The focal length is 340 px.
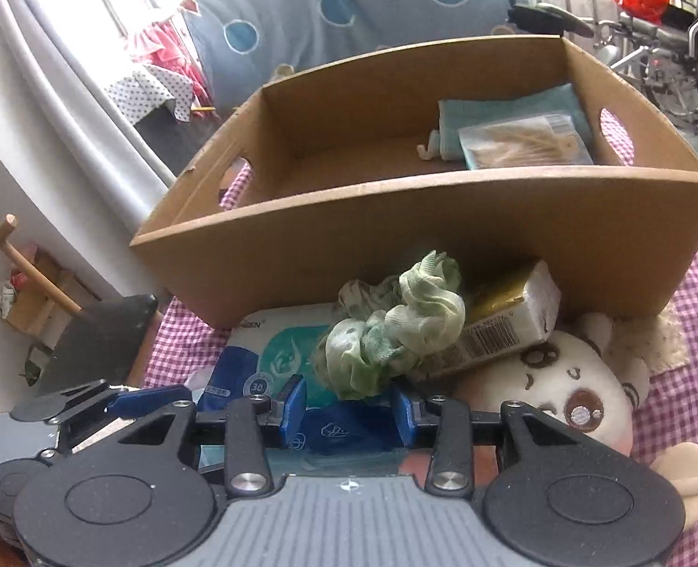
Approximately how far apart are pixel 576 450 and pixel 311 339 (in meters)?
0.162

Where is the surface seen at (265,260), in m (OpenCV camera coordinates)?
(-0.049, -0.013, 0.198)

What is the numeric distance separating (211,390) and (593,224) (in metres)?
0.234

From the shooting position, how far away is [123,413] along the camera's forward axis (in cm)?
17.5

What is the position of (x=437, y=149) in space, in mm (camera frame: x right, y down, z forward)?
(90, -139, 329)

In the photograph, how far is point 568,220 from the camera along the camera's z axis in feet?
0.433

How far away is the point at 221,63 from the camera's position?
5.026 feet

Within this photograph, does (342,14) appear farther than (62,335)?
Yes

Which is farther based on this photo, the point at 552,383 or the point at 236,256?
the point at 236,256

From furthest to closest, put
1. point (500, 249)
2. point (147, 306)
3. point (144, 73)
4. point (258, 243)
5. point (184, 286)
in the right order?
point (144, 73), point (147, 306), point (184, 286), point (258, 243), point (500, 249)

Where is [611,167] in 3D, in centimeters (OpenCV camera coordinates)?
(11.2, -5.2, 11.1)

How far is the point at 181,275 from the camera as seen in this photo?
0.228 m

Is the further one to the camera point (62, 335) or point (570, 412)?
point (62, 335)

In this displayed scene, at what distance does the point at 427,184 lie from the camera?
0.138m

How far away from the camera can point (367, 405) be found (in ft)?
0.559

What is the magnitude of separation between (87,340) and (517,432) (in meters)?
0.655

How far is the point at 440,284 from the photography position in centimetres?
11.8

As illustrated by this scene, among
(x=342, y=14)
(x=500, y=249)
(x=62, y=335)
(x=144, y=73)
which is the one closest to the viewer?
(x=500, y=249)

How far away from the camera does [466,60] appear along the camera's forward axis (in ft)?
0.972

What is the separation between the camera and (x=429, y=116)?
0.359m

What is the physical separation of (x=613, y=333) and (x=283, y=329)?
0.719ft

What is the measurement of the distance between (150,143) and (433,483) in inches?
59.15

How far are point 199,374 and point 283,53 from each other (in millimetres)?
1752
